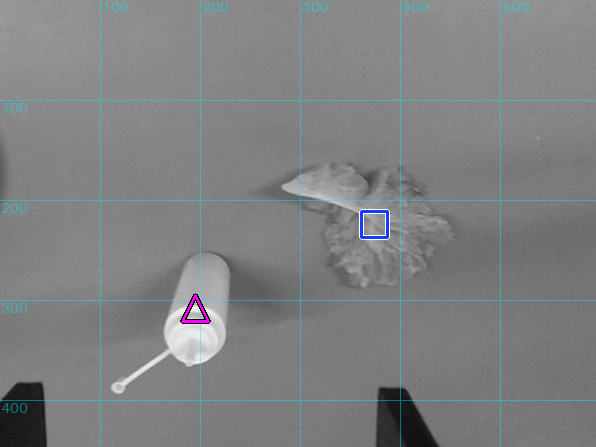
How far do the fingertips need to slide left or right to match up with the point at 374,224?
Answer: Right 13.0 cm.
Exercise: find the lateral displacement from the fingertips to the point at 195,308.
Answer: Left 3.2 cm.
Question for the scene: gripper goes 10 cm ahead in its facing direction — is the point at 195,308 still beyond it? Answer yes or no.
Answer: Yes.
